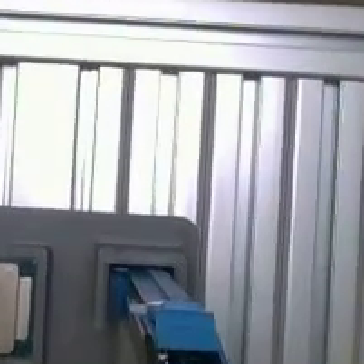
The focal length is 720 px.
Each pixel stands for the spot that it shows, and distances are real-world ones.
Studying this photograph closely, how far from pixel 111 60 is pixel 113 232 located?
84 millimetres

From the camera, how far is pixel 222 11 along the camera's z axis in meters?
0.35

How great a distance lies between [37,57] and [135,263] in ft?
0.37

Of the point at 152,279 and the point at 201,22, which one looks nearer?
the point at 152,279

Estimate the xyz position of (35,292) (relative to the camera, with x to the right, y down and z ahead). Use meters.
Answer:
(-0.067, 0.050, 0.322)

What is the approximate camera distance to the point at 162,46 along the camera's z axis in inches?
13.73

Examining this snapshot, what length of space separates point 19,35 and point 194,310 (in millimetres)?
201

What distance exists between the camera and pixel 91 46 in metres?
0.34

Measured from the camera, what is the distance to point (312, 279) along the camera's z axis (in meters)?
0.36

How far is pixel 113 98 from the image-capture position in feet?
1.14

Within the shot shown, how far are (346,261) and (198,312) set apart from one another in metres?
0.18

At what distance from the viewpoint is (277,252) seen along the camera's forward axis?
353 mm

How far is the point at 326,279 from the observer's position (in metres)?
0.36

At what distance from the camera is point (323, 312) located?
0.36 metres

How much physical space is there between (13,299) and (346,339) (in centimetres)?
16.2

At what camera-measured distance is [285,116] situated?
14.00 inches

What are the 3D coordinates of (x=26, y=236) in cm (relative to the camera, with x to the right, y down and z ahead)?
(-7.4, 2.6, 33.2)

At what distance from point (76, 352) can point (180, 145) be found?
110 millimetres

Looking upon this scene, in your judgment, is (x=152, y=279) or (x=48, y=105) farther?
(x=48, y=105)

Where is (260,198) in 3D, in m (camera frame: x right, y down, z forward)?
(0.037, 0.008, 0.353)

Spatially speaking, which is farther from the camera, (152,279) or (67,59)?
(67,59)
